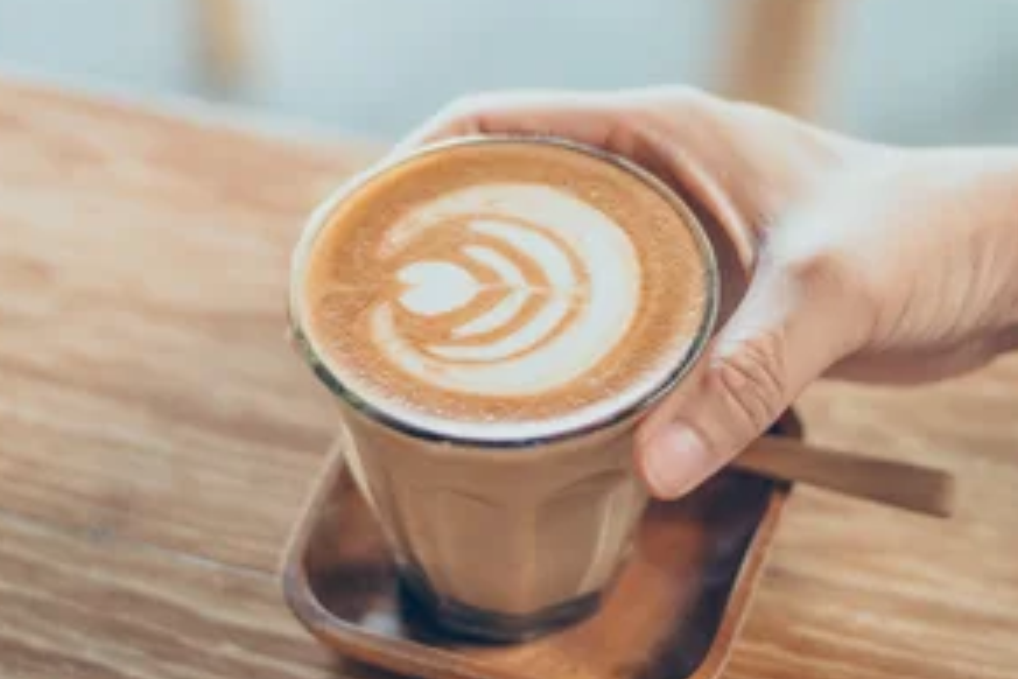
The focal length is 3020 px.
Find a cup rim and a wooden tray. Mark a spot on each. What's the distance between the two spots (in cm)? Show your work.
Cup rim: at (470, 428), depth ~ 60.0 cm
Wooden tray: at (568, 663), depth ~ 64.4 cm
Gap across the image ~ 5.6 cm
Depth gap = 64.4 - 60.0 = 4.4 cm
Total distance = sqrt(gap across the image**2 + depth gap**2) = sqrt(5.6**2 + 4.4**2) = 7.1 cm
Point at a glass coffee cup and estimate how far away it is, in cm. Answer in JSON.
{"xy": [502, 362], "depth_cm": 62.1}
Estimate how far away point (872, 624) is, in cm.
66.3
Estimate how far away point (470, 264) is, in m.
0.637
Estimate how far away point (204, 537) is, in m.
0.677
